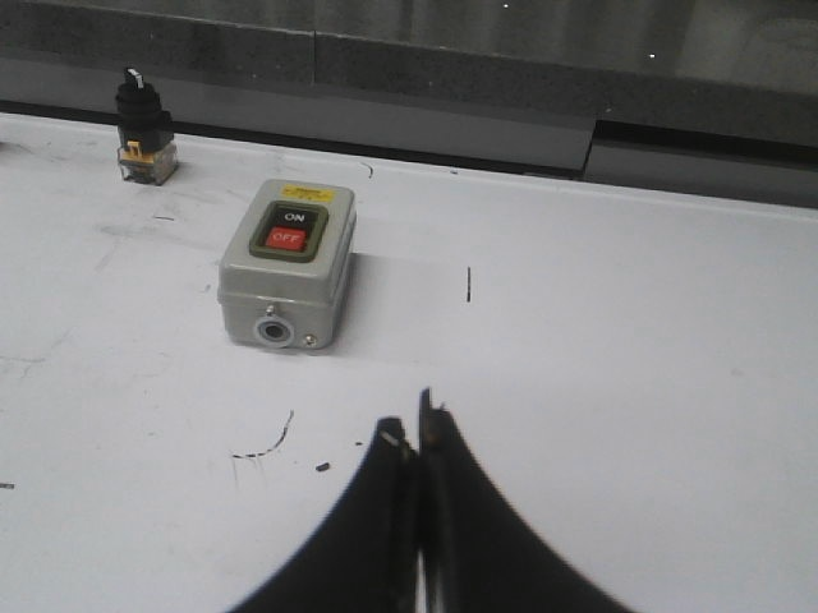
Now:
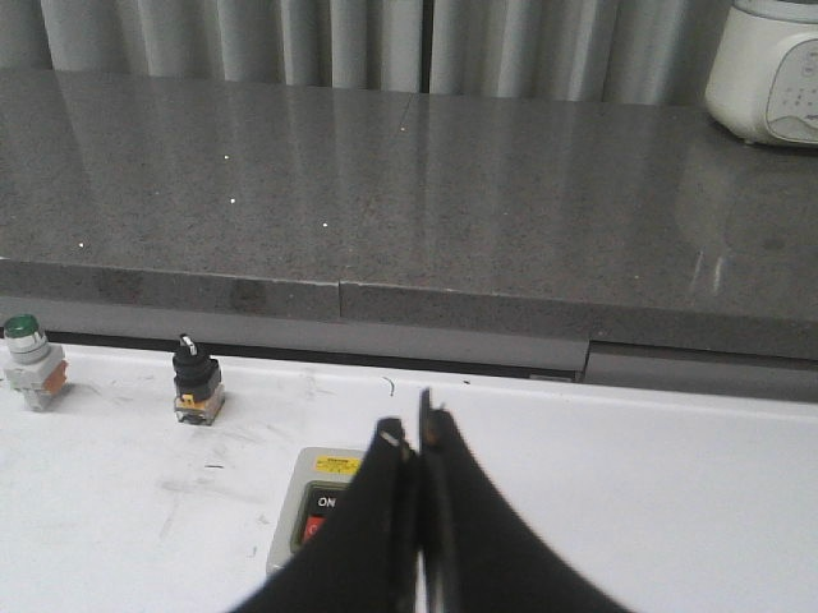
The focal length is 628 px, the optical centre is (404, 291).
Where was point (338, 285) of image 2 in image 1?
[313, 35]
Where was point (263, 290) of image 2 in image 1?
[225, 39]
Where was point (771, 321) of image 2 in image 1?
[798, 96]
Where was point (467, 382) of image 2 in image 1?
[455, 173]
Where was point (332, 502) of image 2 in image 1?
[300, 219]
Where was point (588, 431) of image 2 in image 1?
[587, 216]
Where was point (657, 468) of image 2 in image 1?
[662, 249]
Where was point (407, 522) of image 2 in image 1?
on the gripper
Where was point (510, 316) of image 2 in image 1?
[509, 85]
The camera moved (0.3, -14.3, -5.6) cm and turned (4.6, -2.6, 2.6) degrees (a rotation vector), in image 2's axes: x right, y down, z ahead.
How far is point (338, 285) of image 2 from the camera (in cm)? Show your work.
In image 1: (313, 35)
Lens distortion: small
With the camera's turn undone = (313, 35) rotated by (-4.6, 2.6, -2.6) degrees = (334, 97)
Shift in y = 97 - 285 = -188 px
Pixels from centre = 97 - 291 = -194 px
Depth = (focal length * move down - pixels from centre * move ahead) / shift = (628 * (-14.3) - (-194) * (-5.6)) / (-188) = (-8980.4 - 1086.4) / (-188) = -10066.8 / (-188) = 53.5 cm
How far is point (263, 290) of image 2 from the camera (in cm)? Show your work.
In image 1: (225, 39)
Lens distortion: small
With the camera's turn undone = (225, 39) rotated by (-4.6, 2.6, -2.6) degrees = (250, 106)
Shift in y = 106 - 290 = -184 px
Pixels from centre = 106 - 291 = -185 px
Depth = (focal length * move down - pixels from centre * move ahead) / shift = (628 * (-14.3) - (-185) * (-5.6)) / (-184) = (-8980.4 - 1036) / (-184) = -10016.4 / (-184) = 54.4 cm
